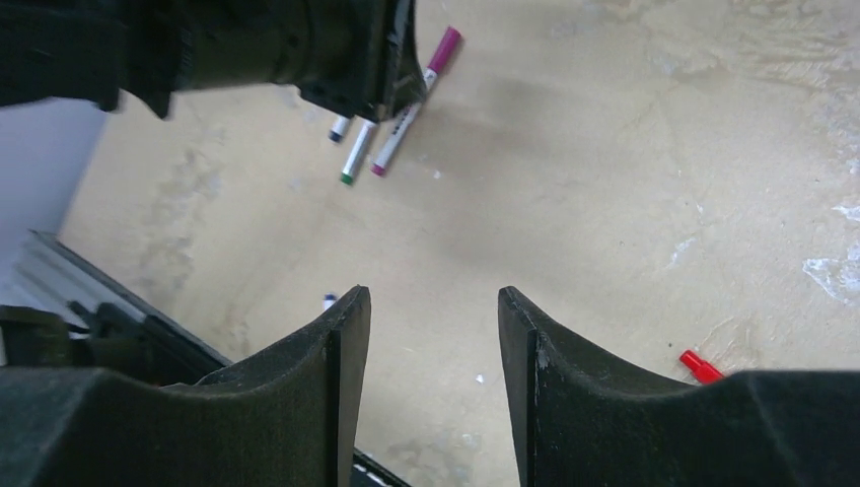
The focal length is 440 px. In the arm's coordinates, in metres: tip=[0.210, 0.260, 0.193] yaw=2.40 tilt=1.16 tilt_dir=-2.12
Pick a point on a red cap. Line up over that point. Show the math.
Red cap: at (700, 365)
Spot straight below the gripper: (536, 324)
Gap right in the picture ≈ 0.099 m
Gap up in the picture ≈ -0.028 m
Picture right, in the arm's axes = (cos(yaw), sin(yaw)) = (cos(2.40), sin(2.40)) = (-0.737, 0.675)
Picture up, in the arm's axes = (-sin(yaw), cos(yaw)) = (-0.675, -0.737)
Move = gap right × picture right + gap up × picture up = 0.099 × (-0.737, 0.675) + (-0.028) × (-0.675, -0.737) = (-0.054, 0.087) m
New position = tip + move = (0.210, 0.260) + (-0.054, 0.087) = (0.156, 0.347) m
Distance to move = √((-0.054)² + 0.087²) = 0.102 m
Lined up to begin with (within 0.02 m)? 0.102 ≥ 0.02, so no
